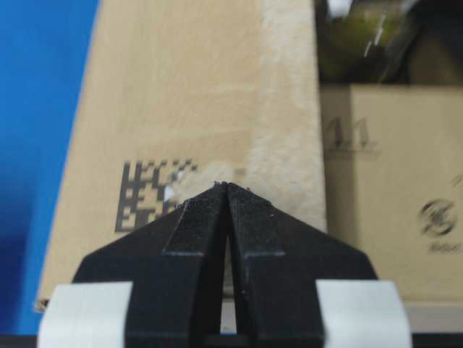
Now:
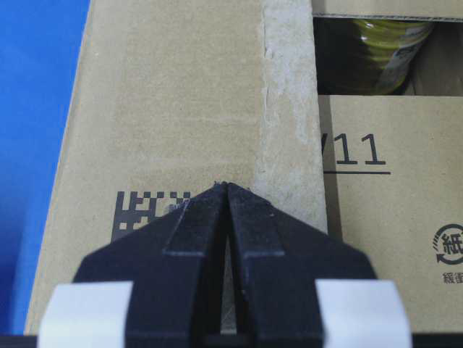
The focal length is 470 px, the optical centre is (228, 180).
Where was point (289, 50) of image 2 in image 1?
[287, 19]
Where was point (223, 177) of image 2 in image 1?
[223, 143]
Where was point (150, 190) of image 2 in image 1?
[154, 158]
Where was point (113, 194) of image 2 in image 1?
[120, 165]
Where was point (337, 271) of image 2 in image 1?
on the gripper
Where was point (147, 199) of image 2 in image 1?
[152, 168]
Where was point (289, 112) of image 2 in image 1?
[286, 79]
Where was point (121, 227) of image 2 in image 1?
[127, 194]
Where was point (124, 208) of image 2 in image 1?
[130, 177]
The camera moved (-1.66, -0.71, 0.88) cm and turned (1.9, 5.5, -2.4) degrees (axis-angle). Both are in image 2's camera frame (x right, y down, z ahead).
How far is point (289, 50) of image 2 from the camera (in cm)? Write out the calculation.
In image 1: (287, 19)
Lens distortion: small
Without the rotation = (287, 19) rotated by (-1.9, -5.5, 2.4) degrees = (247, 39)
Shift in x = 247 - 289 = -42 px
Pixels from centre = 247 - 228 = 19 px
Depth = (focal length · move right - pixels from centre · move ahead) / shift = (470 · (-1.66) - 19 · 0.88) / (-42) = (-780.2 - 16.72) / (-42) = -796.92 / (-42) = 19.0 cm
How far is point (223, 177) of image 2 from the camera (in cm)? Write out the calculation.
In image 1: (223, 143)
Lens distortion: small
Without the rotation = (223, 143) rotated by (-1.9, -5.5, 2.4) degrees = (179, 157)
Shift in x = 179 - 223 = -44 px
Pixels from centre = 179 - 228 = -49 px
Depth = (focal length · move right - pixels from centre · move ahead) / shift = (470 · (-1.66) - (-49) · 0.88) / (-44) = (-780.2 - (-43.12)) / (-44) = -737.08 / (-44) = 16.8 cm
